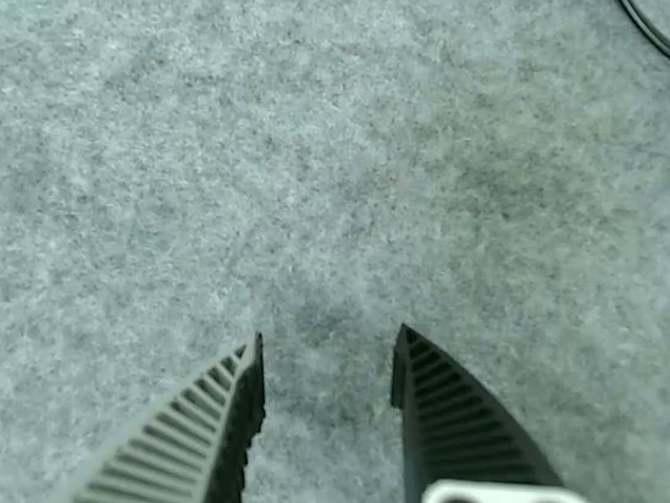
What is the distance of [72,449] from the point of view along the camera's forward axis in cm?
14.4

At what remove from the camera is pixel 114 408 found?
14.7 centimetres

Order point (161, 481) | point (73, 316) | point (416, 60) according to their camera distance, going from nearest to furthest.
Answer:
point (161, 481) < point (73, 316) < point (416, 60)

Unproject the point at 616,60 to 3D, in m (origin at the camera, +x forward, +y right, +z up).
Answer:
(0.179, 0.090, 0.061)

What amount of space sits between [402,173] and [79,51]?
99mm

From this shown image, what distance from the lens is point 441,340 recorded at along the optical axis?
16.1 centimetres

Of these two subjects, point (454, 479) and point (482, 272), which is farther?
point (482, 272)

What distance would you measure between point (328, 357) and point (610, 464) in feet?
0.289

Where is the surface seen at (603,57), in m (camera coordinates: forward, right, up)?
(0.178, 0.085, 0.062)

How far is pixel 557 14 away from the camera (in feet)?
0.584

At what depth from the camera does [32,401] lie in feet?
0.473

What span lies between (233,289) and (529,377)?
8.9 centimetres

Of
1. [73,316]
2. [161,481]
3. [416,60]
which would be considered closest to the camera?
[161,481]

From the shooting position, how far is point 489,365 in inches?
6.35

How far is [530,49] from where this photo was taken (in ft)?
0.575

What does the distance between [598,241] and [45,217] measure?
0.161 m

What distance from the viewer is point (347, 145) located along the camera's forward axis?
16.3cm

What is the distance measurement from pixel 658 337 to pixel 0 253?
0.191 metres

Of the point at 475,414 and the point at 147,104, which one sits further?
the point at 147,104

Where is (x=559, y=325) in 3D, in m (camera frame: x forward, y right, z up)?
(0.165, 0.066, -0.022)

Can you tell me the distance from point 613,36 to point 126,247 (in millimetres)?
164

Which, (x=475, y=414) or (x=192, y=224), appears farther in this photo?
(x=192, y=224)

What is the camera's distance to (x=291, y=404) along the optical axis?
0.501 ft
